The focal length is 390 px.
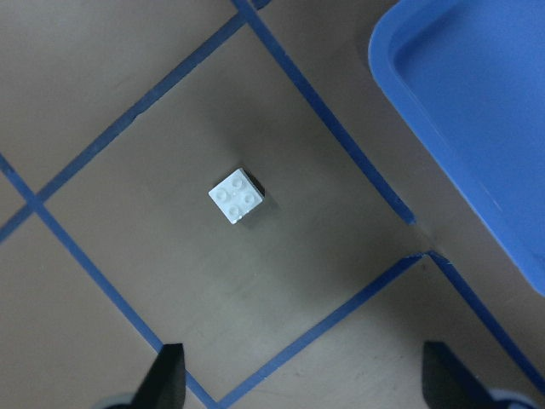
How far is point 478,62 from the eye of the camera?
11.01 inches

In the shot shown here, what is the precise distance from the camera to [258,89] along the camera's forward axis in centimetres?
29.1

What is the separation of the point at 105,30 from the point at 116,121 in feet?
0.218

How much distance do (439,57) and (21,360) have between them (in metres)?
0.408

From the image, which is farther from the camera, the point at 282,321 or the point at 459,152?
the point at 282,321

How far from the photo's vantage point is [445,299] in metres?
0.304

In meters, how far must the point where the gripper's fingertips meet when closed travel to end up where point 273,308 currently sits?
0.154

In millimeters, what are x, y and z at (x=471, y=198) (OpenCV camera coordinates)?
(130, -4, 263)

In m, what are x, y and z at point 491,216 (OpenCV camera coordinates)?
(0.146, 0.008, 0.266)

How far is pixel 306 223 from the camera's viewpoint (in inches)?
11.90

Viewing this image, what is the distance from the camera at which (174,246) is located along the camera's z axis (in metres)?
0.310

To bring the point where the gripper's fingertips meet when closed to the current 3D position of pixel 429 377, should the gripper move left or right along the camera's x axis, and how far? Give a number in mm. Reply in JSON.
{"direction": "right", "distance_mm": 42}

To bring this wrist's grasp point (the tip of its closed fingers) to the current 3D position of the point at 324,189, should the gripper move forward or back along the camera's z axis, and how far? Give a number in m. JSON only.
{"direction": "forward", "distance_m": 0.138}

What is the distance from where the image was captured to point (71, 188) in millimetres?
307

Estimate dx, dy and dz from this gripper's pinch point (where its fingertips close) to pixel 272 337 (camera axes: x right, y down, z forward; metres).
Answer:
(-0.014, 0.049, 0.154)

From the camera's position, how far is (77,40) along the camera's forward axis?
292 millimetres

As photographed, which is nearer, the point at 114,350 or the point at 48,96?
the point at 48,96

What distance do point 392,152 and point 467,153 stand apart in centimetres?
5.3

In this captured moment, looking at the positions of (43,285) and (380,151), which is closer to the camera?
(380,151)

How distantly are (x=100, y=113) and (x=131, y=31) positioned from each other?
0.065 meters

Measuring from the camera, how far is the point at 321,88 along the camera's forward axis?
0.946ft

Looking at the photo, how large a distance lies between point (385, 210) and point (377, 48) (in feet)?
0.380

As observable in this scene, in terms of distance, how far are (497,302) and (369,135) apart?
16.3cm

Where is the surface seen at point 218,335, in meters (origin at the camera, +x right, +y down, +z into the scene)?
(-0.046, 0.106, 0.317)

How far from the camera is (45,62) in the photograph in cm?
29.5
